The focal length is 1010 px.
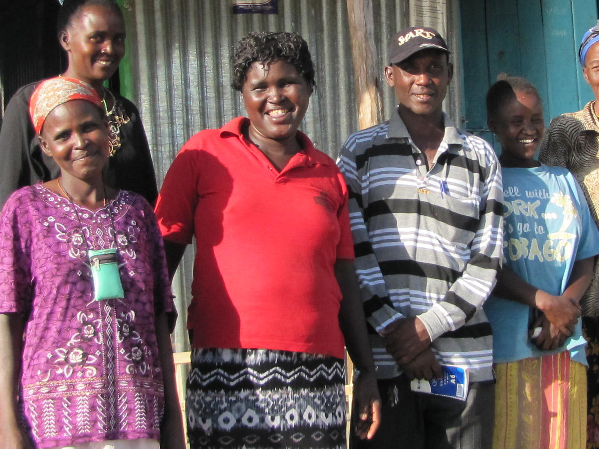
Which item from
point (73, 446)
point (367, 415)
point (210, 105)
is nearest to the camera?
point (73, 446)

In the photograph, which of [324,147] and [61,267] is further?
[324,147]

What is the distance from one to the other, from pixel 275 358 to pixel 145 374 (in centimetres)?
35

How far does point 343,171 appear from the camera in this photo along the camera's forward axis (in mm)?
3081

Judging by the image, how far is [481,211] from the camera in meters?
3.04

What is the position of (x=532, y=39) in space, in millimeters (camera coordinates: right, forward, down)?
(1487, 6333, -1181)

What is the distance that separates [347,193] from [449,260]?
36 centimetres

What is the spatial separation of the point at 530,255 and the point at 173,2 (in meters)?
2.71

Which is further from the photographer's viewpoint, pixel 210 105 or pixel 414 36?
pixel 210 105

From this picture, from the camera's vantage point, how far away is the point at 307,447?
9.03 ft

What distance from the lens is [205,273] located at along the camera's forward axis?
8.98ft

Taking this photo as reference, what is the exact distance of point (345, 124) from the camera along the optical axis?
561 cm

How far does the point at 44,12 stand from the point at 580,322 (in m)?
4.16

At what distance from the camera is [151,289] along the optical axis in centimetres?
258

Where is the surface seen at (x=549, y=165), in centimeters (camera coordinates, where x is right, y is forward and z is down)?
(86, 340, -20)

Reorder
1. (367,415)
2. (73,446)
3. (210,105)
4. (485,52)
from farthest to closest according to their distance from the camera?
(485,52), (210,105), (367,415), (73,446)

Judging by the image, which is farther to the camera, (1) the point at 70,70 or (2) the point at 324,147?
(2) the point at 324,147

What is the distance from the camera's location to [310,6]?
18.0 feet

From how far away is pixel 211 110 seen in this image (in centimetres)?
528

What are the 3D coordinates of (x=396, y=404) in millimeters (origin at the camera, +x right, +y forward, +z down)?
(287, 3008, 533)

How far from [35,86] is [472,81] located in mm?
4220

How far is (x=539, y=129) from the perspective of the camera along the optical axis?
327cm

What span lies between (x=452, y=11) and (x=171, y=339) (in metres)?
3.71
